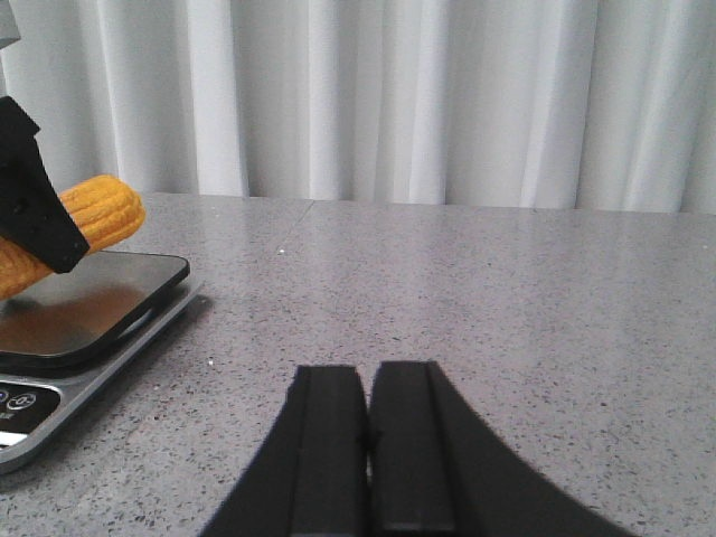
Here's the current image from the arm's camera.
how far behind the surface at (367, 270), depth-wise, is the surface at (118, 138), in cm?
23.8 cm

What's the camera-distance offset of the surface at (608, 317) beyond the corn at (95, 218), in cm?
6.3 cm

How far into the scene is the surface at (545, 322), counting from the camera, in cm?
39.0 cm

